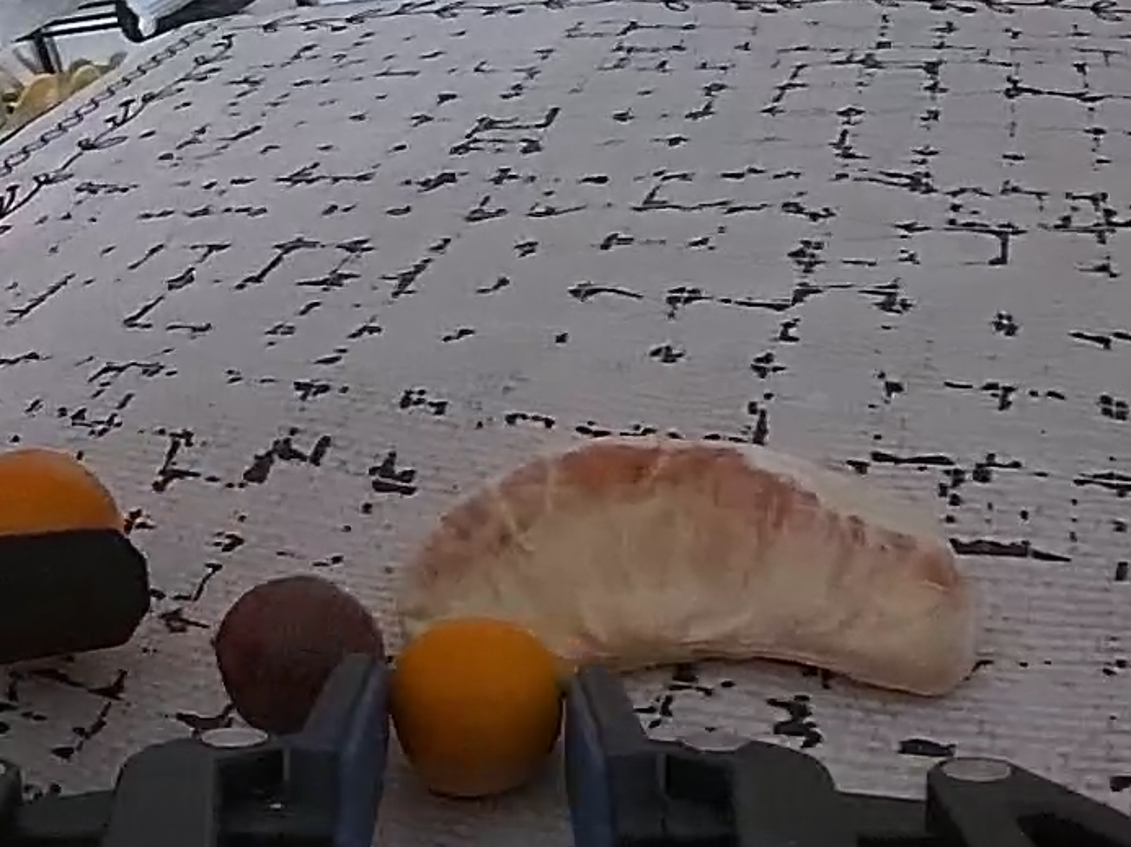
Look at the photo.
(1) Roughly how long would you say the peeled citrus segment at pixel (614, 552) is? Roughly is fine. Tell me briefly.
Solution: Estimated 82 millimeters.
